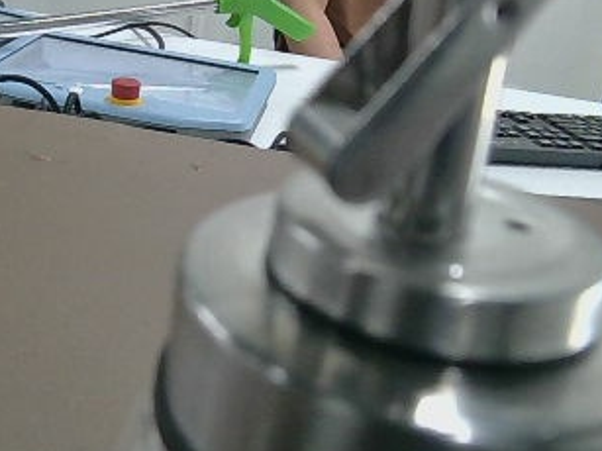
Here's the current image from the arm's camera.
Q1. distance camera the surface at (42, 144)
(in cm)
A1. The depth is 54.3 cm.

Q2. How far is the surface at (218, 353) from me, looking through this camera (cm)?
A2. The depth is 8.1 cm.

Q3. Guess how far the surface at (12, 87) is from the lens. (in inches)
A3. I'd say 34.0 in.

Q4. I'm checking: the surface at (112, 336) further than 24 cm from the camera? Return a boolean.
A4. True

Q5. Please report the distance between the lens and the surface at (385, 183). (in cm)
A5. 8.2 cm.

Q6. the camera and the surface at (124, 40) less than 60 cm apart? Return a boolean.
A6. False

